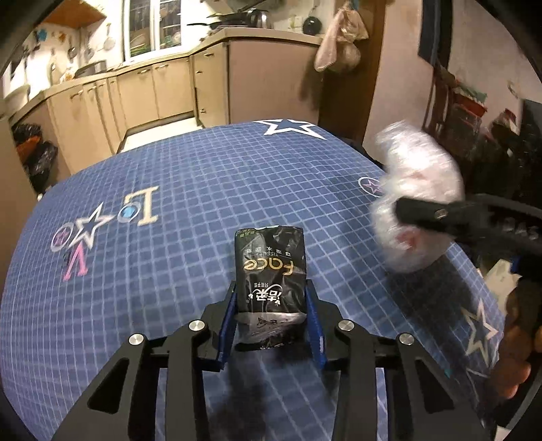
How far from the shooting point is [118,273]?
0.130 m

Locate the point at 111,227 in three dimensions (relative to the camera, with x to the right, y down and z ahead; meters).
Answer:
(-0.156, -0.003, 0.161)

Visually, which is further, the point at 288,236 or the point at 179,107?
the point at 179,107

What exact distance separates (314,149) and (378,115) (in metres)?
0.829

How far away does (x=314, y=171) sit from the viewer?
0.774 feet

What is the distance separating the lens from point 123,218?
0.170 metres

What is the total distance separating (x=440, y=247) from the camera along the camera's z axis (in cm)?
10.3

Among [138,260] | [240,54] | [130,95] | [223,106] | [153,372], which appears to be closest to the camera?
[153,372]

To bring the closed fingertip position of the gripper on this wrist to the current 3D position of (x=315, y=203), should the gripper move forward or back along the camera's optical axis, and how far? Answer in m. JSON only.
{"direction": "forward", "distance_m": 0.065}

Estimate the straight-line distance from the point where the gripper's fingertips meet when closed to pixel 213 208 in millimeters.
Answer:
92

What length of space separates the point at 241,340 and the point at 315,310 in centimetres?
4.6

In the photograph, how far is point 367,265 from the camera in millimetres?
149

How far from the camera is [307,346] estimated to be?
10.8 centimetres

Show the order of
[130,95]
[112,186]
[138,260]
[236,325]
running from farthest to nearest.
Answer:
[130,95]
[112,186]
[138,260]
[236,325]

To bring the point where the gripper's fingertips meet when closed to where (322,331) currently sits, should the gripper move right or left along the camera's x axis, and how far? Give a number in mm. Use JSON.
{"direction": "right", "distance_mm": 22}

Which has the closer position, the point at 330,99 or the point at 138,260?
the point at 138,260

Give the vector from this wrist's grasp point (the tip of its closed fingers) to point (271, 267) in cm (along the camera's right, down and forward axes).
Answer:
(0.1, -1.5, -1.9)

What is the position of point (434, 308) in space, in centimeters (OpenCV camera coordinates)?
(13.2, 6.2, 12.0)

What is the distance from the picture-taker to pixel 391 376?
5.5cm

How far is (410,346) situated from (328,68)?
1.016 m

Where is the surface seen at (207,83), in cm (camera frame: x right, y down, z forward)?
(-38.5, -90.6, 100.1)

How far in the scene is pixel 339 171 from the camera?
240 millimetres

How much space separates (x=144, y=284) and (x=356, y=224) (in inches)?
7.17

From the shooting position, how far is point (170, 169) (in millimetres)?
230

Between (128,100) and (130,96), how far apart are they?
0.053m

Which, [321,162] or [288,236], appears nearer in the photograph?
[288,236]

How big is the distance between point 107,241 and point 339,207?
0.742ft
